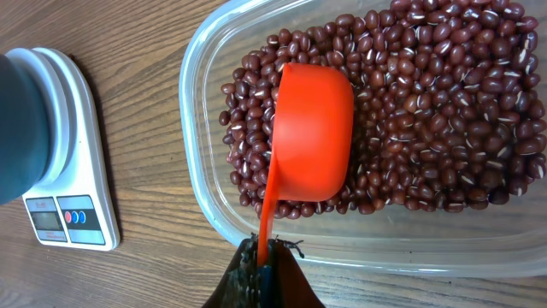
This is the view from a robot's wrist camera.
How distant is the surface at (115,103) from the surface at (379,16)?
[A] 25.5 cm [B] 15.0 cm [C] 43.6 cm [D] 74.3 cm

A

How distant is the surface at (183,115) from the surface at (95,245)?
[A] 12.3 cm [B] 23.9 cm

B

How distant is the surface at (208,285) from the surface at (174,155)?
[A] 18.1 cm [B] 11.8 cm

B

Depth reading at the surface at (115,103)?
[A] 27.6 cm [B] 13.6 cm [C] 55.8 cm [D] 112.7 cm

A

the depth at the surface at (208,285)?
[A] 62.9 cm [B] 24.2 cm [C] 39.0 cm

B

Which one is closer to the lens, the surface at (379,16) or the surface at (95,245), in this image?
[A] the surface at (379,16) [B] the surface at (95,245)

A

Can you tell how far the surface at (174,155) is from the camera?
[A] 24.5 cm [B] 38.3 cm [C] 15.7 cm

A

